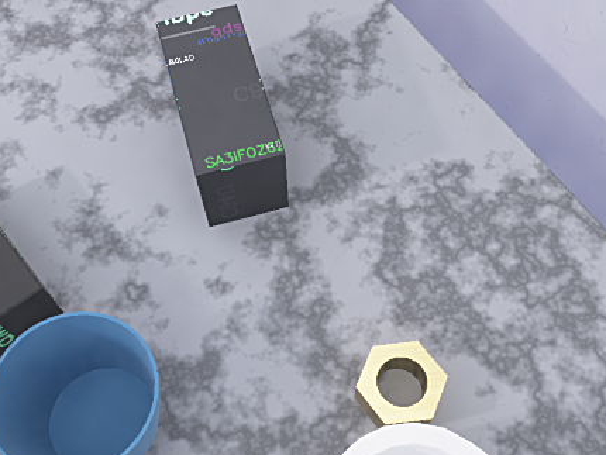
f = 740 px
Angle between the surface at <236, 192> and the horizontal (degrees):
90°
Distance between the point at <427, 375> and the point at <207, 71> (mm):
162 mm
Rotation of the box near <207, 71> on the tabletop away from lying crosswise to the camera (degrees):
74°
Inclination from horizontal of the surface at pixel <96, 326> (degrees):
81°
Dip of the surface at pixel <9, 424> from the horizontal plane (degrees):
80°
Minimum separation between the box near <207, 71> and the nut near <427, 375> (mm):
82 mm
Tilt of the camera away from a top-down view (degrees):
28°
